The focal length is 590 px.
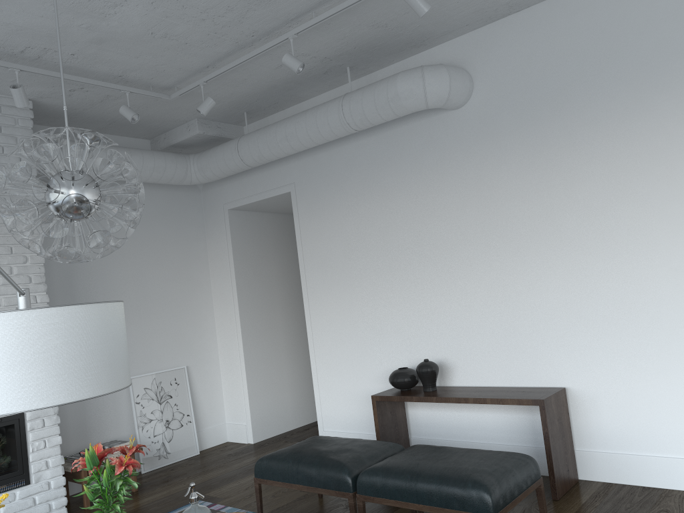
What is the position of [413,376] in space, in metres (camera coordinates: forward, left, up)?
(4.52, -0.54, -0.92)

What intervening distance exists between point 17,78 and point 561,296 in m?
3.90

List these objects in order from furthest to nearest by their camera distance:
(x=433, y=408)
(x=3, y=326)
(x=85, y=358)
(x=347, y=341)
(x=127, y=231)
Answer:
1. (x=347, y=341)
2. (x=433, y=408)
3. (x=127, y=231)
4. (x=85, y=358)
5. (x=3, y=326)

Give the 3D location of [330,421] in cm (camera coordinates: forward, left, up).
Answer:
(538, 10, -150)

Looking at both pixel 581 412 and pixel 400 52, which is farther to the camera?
pixel 400 52

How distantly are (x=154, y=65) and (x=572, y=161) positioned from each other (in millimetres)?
3011

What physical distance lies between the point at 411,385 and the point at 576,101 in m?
2.34

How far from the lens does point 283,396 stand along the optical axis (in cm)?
649

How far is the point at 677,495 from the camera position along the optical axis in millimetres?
3502

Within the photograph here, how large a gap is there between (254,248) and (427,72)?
2.99 metres

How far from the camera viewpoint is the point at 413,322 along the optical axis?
4.78m

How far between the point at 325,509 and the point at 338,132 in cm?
281

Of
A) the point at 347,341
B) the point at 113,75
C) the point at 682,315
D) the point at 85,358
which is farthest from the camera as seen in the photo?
the point at 347,341

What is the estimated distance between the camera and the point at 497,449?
170 inches

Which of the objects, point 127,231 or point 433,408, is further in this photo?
point 433,408

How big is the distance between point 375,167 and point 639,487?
9.79 feet

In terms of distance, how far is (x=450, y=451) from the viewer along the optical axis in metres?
3.30

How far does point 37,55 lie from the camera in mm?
3915

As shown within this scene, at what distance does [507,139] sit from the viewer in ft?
13.8

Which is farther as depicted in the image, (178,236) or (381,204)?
(178,236)

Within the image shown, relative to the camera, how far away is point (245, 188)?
6.04m

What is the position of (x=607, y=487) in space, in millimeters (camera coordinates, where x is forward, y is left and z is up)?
(3747, -1679, -1464)

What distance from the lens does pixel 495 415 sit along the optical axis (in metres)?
4.35
